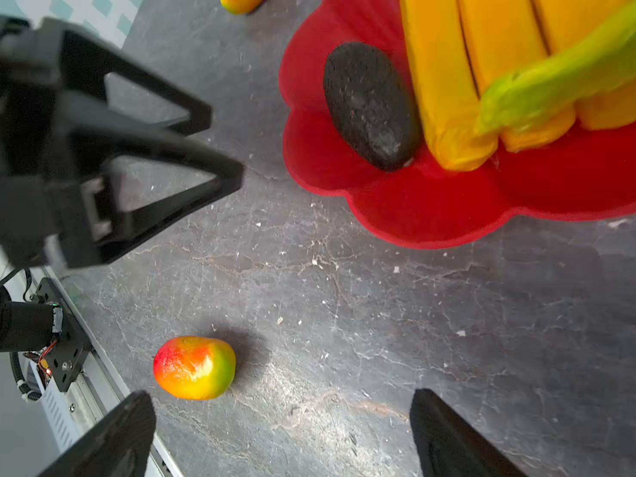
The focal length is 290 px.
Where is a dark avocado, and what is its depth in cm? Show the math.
Position in the image: (369, 104)
Endpoints: (333, 50), (409, 163)
Apparent size = √((409 - 333)² + (163 - 50)²) = 136 px
Actual size ≈ 9.3 cm
Depth = focal length · actual size / apparent size = 290 · 9.3 / 136 = 19.8 cm
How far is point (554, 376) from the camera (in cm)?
15.3
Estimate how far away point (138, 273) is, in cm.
36.5
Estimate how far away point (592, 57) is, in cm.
8.4
